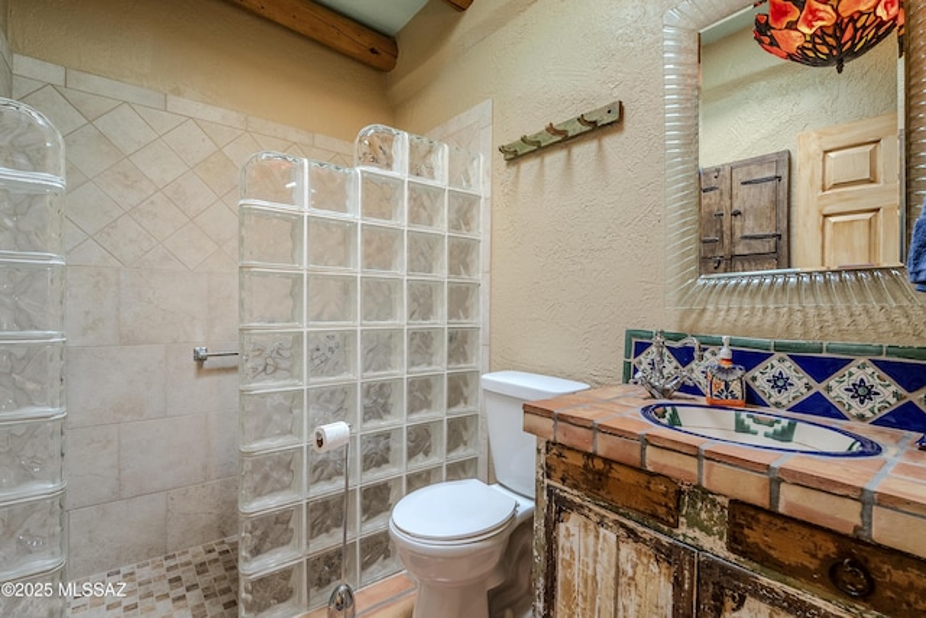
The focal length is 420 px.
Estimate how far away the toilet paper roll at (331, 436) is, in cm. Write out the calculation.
Edges: (312, 436), (350, 436)
True size ≈ 11.9 cm
Apparent size = 350 - 312 = 38 px
Depth = focal length × true size / apparent size = 420 × 11.9 / 38 = 131.5 cm
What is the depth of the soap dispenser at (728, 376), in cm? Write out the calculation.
Edges: (727, 337), (725, 406)
True size ≈ 18.9 cm
Apparent size = √((727 - 725)² + (406 - 337)²) = 69 px
Depth = focal length × true size / apparent size = 420 × 18.9 / 69 = 115.0 cm
